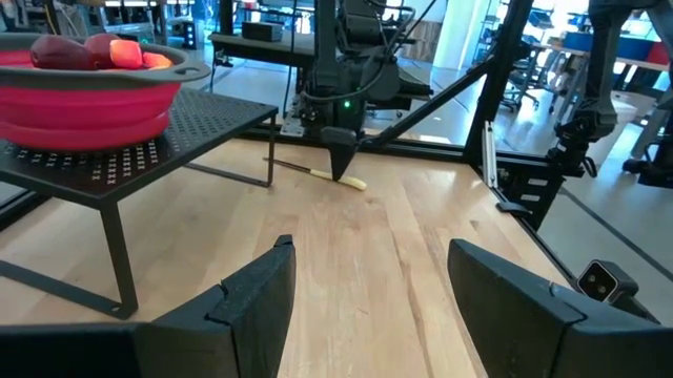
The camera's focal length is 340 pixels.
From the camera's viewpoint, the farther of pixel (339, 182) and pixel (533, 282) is pixel (339, 182).
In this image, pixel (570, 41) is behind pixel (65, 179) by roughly 326.1 cm.
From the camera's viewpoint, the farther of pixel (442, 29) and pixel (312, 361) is pixel (442, 29).
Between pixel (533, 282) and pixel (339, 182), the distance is 55.0 cm.
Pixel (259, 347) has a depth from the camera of 7.3 cm.
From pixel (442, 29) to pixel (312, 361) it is 522.0 cm.
